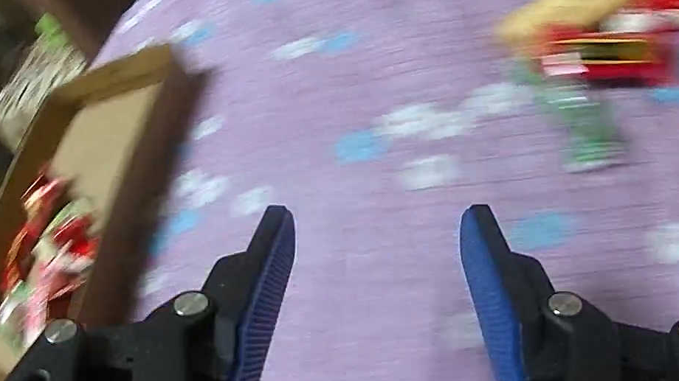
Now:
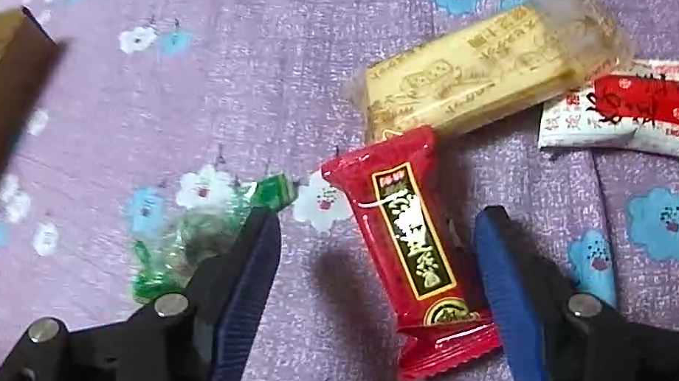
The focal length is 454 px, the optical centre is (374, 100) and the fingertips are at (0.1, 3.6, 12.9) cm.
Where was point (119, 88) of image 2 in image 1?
[293, 83]
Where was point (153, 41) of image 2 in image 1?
[315, 46]
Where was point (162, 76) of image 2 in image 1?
[336, 65]
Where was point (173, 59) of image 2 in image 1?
[341, 53]
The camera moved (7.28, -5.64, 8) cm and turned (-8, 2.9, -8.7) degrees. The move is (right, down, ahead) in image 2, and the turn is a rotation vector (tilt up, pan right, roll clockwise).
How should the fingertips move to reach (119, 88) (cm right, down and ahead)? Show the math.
Match in image 1: (293, 83)
Lens distortion: too large to triangulate
Depth by eye ≈ 21.2 cm
Right of the camera ≈ -13.4 cm
Down from the camera ≈ -0.6 cm
Offset = (right, down, depth) − fingertips = (-13.4, -0.6, 21.2) − (0.1, 3.6, 12.9) = (-13.5, -4.2, 8.3) cm
Between the fingers? no
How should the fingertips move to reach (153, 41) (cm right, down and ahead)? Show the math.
Match in image 1: (315, 46)
Lens distortion: too large to triangulate
Depth by eye ≈ 22.5 cm
Right of the camera ≈ -12.0 cm
Down from the camera ≈ -3.2 cm
Offset = (right, down, depth) − fingertips = (-12.0, -3.2, 22.5) − (0.1, 3.6, 12.9) = (-12.1, -6.8, 9.6) cm
Between the fingers? no
